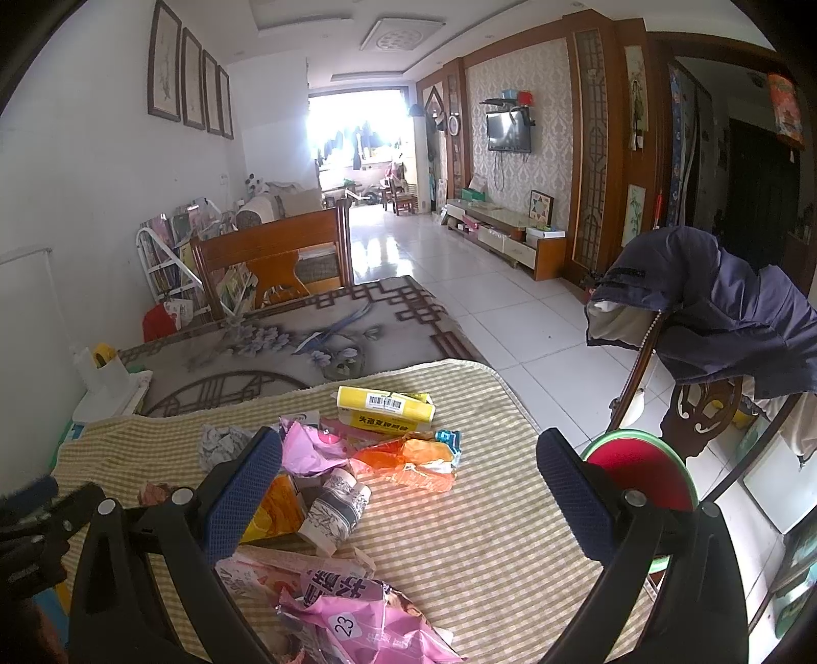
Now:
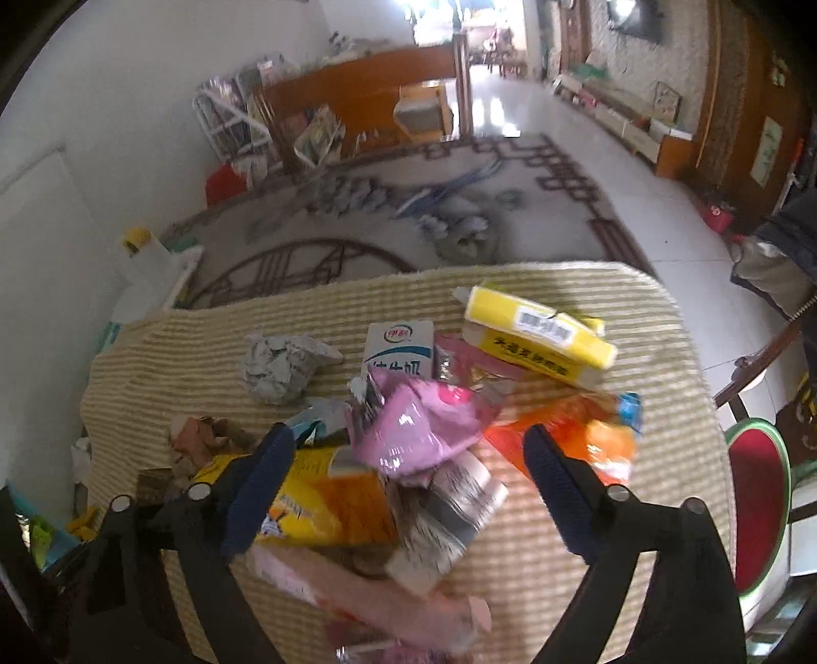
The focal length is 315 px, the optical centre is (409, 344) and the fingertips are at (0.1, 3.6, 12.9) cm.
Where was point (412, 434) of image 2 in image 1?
[303, 452]
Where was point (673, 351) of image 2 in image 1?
[494, 403]
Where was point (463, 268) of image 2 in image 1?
[340, 382]
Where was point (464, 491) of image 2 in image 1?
[341, 488]
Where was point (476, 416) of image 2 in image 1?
[343, 450]
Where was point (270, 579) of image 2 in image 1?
[226, 573]
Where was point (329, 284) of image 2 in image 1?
[252, 400]
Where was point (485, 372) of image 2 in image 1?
[355, 438]
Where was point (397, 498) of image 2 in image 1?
[302, 495]
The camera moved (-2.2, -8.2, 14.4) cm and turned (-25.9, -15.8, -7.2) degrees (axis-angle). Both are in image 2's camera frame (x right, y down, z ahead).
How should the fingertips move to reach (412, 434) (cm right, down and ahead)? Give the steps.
In image 1: (303, 452)
Lens distortion: too large to triangulate
Depth ≈ 14.1 cm
Right of the camera ≈ 0.2 cm
Down from the camera ≈ 4.2 cm
From the fingertips = (right, down, depth) - fingertips = (0.2, 4.2, 14.1) - (0.1, 3.6, 12.9) = (0.1, 0.6, 1.2) cm
Between the fingers? maybe
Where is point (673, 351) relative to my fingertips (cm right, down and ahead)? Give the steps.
In image 1: (494, 403)
Lens distortion: large, but it mostly cancels out here
With the camera's turn undone = (494, 403) rotated by (25.9, 15.8, 7.2) degrees = (600, 274)
Disparity in y = 274 - 351 = -77 px
Pixels from centre = 274 - 344 = -70 px
Depth = (focal length · move down - pixels from centre · move ahead) / disparity = (315 · (-8.2) - (-70) · 14.4) / (-77) = (-2583 - (-1008)) / (-77) = -1575 / (-77) = 20.5 cm
Right of the camera ≈ 23.4 cm
Down from the camera ≈ 0.6 cm
From the fingertips = (right, down, depth) - fingertips = (23.4, 0.6, 20.5) - (0.1, 3.6, 12.9) = (23.3, -3.0, 7.6) cm
Between the fingers? no
